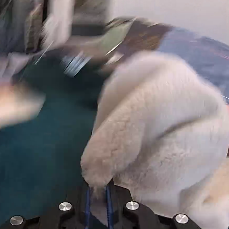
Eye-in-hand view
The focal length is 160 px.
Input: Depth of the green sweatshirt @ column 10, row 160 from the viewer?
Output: Roughly 16.3 centimetres.
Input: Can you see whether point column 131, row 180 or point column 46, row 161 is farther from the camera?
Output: Looks like point column 46, row 161.
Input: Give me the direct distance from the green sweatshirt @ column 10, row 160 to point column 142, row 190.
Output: About 16.2 centimetres.
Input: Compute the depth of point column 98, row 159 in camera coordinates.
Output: I'd say 9.9 centimetres.
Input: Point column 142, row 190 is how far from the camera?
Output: About 10.2 centimetres from the camera.
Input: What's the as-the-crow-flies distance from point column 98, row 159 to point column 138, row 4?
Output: Around 174.7 centimetres, point to point.
